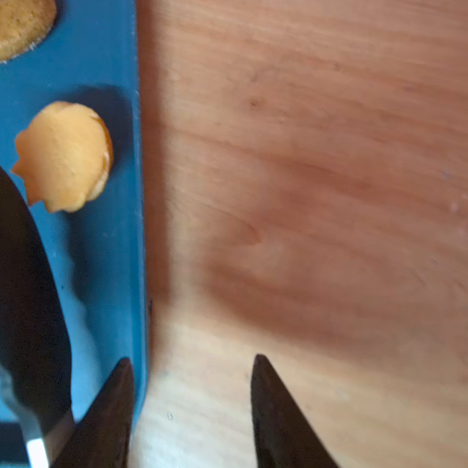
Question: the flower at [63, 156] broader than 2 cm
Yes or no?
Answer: Yes.

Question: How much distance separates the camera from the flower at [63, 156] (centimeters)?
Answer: 12.2 cm.

